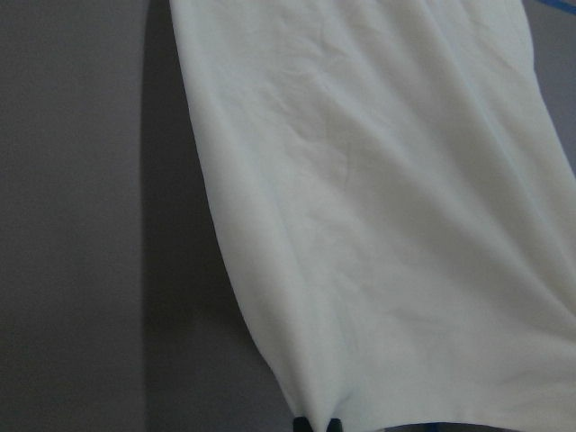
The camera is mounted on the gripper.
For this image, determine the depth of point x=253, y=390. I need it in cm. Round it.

That's 20 centimeters.

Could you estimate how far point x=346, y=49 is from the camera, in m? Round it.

0.25 meters.

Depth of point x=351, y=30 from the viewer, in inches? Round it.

10 inches, roughly.

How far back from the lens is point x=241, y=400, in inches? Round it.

About 8 inches.

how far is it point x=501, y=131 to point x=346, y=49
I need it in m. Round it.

About 0.13 meters apart.

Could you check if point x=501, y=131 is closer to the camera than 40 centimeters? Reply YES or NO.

YES

